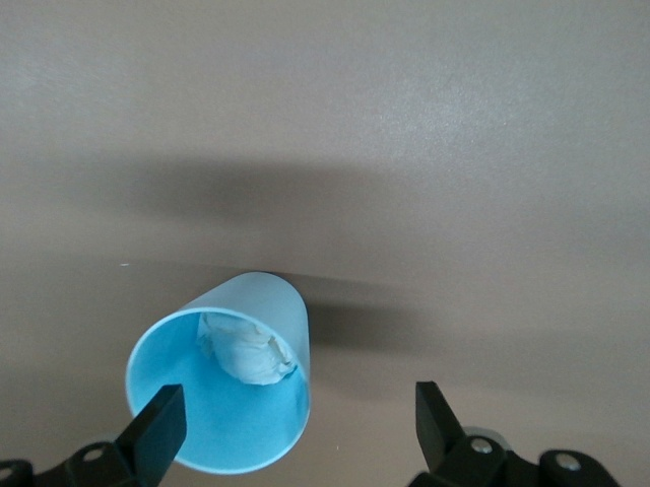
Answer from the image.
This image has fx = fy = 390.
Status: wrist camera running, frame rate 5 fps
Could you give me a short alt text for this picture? A light blue cup with a crumpled white item inside lies on its side on a plain greyish surface, near two black gripper fingers.
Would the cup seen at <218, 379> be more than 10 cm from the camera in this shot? yes
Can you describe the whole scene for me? A light blue cup is tipped over on a smooth, greyish-beige surface, with something white and crumpled inside it. Two black gripper fingers reach in from the bottom edge, and soft shadows fall across the otherwise mostly bare surface.
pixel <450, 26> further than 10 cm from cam yes
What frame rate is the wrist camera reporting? The wrist camera is reporting a frame rate of 5 fps.
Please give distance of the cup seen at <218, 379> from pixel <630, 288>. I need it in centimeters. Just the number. 23.6
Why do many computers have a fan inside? The fan moves air through the computer to carry heat away from parts such as the processor.
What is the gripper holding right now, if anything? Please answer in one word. Nothing
